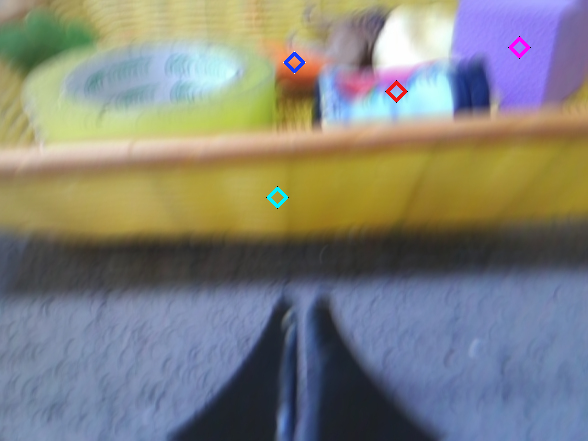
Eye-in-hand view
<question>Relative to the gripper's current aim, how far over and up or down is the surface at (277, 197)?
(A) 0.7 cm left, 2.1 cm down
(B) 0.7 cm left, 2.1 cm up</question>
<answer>B</answer>
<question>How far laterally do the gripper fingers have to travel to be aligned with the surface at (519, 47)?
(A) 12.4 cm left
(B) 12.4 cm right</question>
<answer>B</answer>
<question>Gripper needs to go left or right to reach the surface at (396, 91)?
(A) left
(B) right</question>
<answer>B</answer>
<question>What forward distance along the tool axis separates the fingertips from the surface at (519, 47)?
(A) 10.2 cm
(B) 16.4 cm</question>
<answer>B</answer>
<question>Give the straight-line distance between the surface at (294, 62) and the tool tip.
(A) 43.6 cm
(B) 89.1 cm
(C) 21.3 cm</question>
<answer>C</answer>
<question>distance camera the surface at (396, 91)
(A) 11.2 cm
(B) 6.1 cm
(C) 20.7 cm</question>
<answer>C</answer>
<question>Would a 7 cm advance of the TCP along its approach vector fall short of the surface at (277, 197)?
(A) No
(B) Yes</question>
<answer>A</answer>
